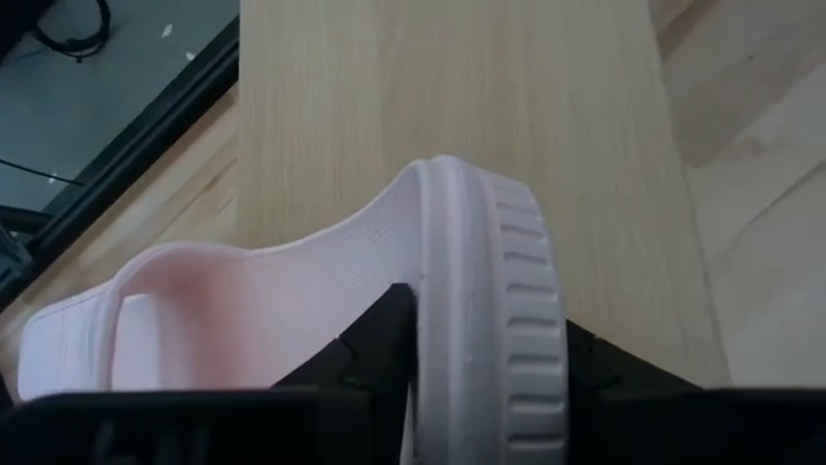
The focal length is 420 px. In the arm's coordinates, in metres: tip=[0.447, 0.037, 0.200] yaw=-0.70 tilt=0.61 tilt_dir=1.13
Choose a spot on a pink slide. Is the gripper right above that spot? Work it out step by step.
Pink slide: at (426, 322)
Going straight down, the gripper lands at: (454, 309)
Gap right in the image ≈ -0.003 m
Gap up in the image ≈ -0.005 m
Image right, in the arm's axes = (cos(yaw), sin(yaw)) = (cos(-0.70), sin(-0.70)) = (0.765, -0.644)
Image up, in the arm's axes = (-sin(yaw), cos(yaw)) = (0.644, 0.765)
Move = gap right × image right + gap up × image up = -0.003 × (0.765, -0.644) + (-0.005) × (0.644, 0.765) = (-0.006, -0.002) m
New position = tip + move = (0.447, 0.037) + (-0.006, -0.002) = (0.441, 0.035) m
Length of the move = √((-0.006)² + (-0.002)²) = 0.006 m
Lined up (within 0.02 m)? 0.006 < 0.02, so yes
